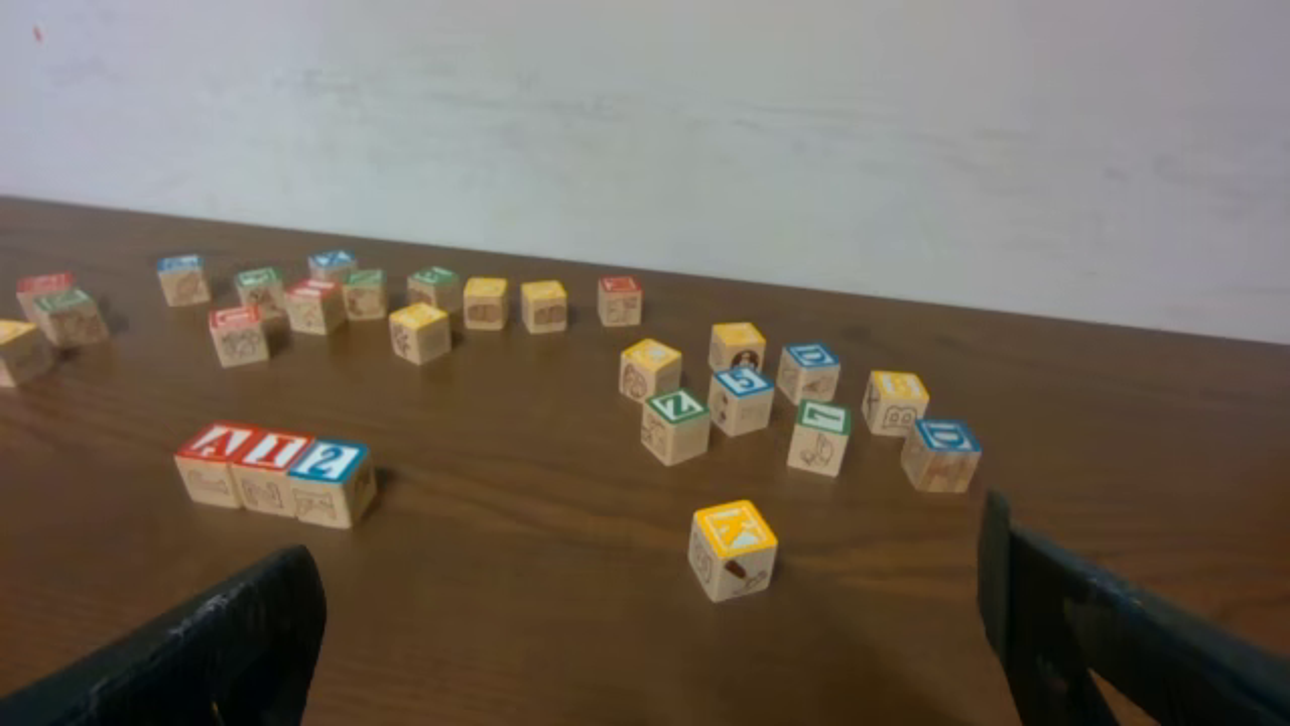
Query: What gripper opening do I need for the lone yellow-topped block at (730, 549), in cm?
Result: 4.2 cm
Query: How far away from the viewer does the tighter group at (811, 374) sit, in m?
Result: 0.430 m
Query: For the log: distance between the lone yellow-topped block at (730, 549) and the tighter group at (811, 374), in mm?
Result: 175 mm
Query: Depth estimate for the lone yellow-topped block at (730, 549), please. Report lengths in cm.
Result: 28.9 cm
